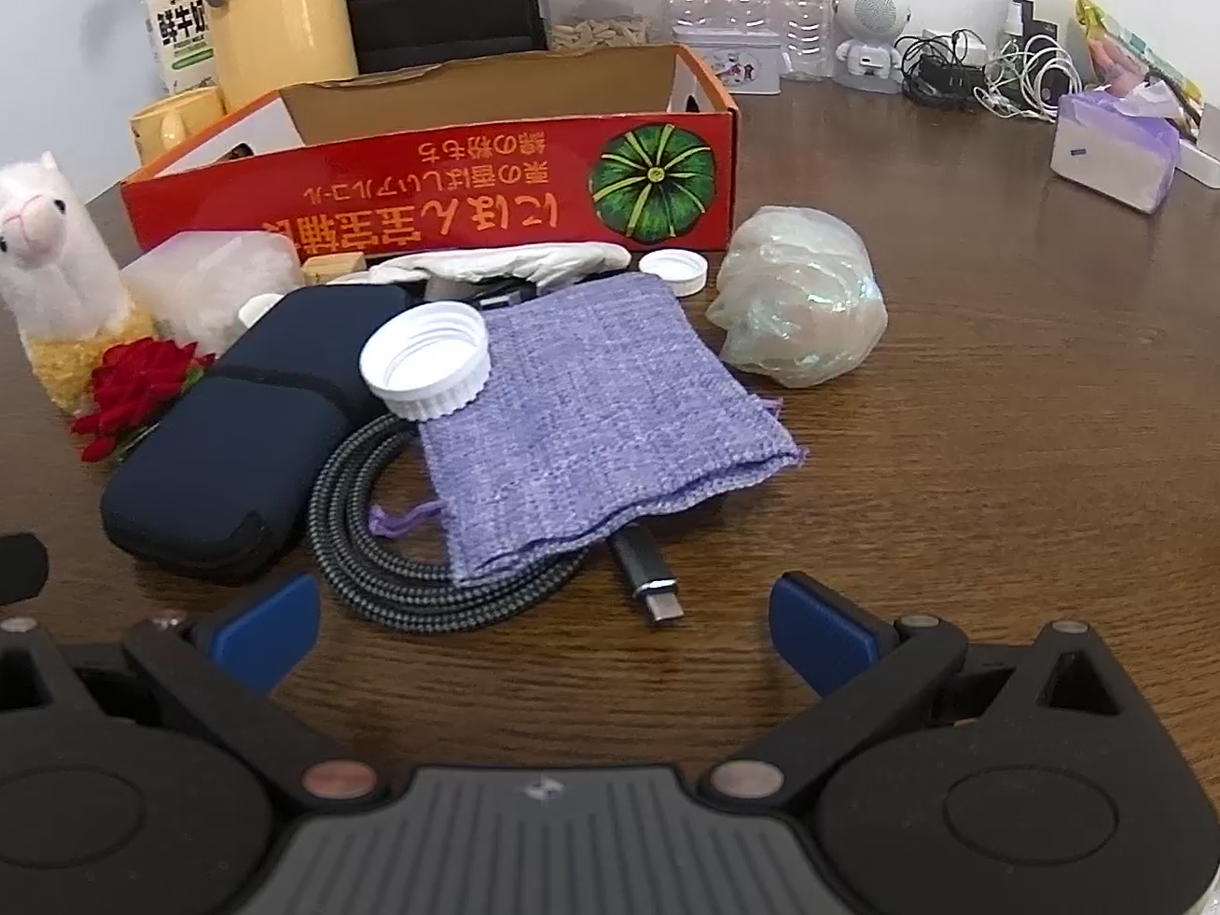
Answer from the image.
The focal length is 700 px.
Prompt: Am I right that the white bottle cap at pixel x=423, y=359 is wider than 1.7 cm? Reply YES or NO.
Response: YES

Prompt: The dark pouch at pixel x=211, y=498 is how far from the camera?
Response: 18.7 cm

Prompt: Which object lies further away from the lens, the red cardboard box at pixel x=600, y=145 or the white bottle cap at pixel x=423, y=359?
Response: the red cardboard box

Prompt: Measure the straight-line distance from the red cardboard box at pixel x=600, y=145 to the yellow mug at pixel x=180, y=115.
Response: 45.7 cm

